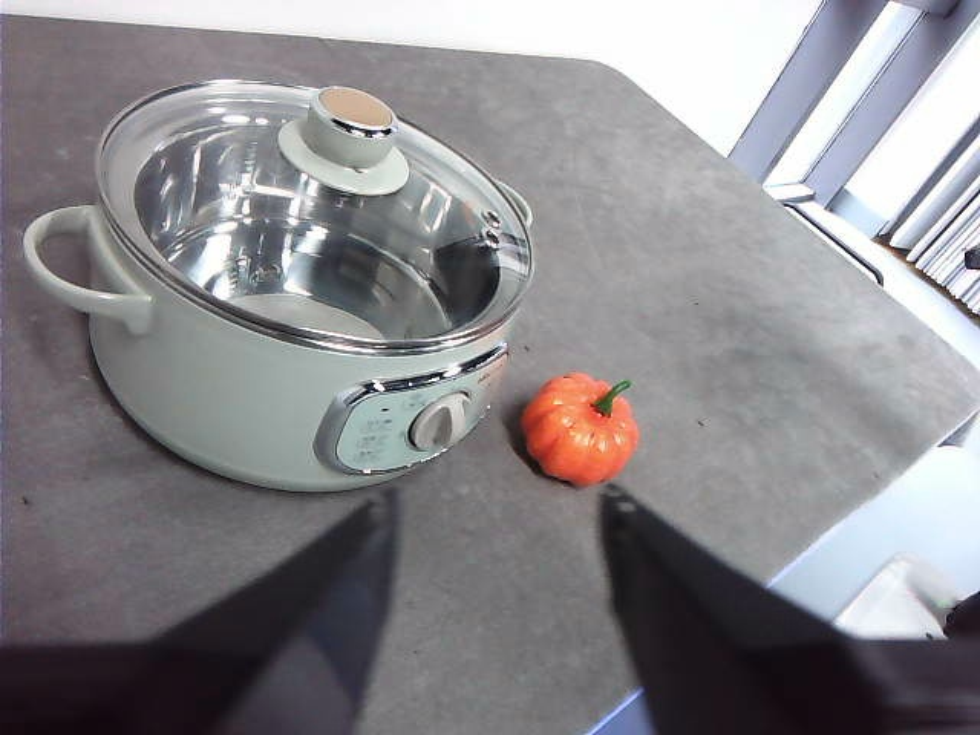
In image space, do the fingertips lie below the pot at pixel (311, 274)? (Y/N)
Y.
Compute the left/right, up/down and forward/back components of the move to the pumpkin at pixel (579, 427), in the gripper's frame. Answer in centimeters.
5.3 to the right / 13.1 down / 31.2 forward
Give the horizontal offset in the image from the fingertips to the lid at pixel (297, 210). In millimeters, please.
137 to the left
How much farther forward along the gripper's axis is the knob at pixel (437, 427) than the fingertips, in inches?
8.8
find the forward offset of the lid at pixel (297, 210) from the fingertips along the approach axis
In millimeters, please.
362
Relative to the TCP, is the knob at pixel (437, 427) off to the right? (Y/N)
N.
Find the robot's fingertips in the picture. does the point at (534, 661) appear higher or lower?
Lower.
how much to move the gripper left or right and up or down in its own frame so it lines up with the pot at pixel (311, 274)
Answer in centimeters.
13.8 to the left / 4.2 down
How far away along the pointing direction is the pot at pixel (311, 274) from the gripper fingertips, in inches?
15.2
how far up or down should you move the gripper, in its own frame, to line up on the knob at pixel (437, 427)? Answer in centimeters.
8.9 down
